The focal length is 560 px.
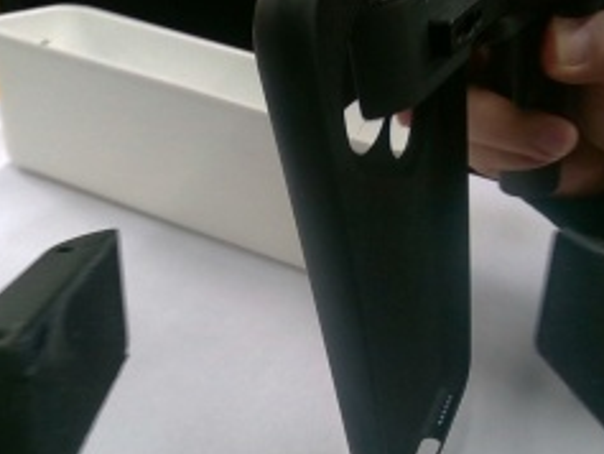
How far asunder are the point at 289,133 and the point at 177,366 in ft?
0.59

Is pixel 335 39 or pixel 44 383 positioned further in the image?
pixel 335 39

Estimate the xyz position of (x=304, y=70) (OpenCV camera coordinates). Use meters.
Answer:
(0.000, -0.028, 0.099)

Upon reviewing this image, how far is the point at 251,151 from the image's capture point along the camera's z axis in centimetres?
30.6

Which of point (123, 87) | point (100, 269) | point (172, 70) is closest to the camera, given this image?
point (100, 269)

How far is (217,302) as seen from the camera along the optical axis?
30.1cm

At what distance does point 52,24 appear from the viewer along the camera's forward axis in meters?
0.39

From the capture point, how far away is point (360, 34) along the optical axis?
0.11 metres

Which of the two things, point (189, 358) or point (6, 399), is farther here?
point (189, 358)

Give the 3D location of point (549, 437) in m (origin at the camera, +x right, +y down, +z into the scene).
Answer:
(0.119, 0.101, 0.266)

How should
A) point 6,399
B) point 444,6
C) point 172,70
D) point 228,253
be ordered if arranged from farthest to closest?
point 172,70 → point 228,253 → point 444,6 → point 6,399

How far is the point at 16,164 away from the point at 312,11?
334 millimetres

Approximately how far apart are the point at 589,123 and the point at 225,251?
20.7 centimetres

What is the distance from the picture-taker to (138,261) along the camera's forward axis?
316mm

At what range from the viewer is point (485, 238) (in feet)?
1.37

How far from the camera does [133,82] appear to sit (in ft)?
1.01

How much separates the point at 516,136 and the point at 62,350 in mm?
165

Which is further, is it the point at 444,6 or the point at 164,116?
the point at 164,116

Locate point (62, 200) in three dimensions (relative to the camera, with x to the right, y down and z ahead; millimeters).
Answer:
(-155, -17, 352)

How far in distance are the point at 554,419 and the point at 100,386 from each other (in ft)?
0.84

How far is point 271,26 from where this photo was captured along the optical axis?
0.10 metres

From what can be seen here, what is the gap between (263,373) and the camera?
0.866ft
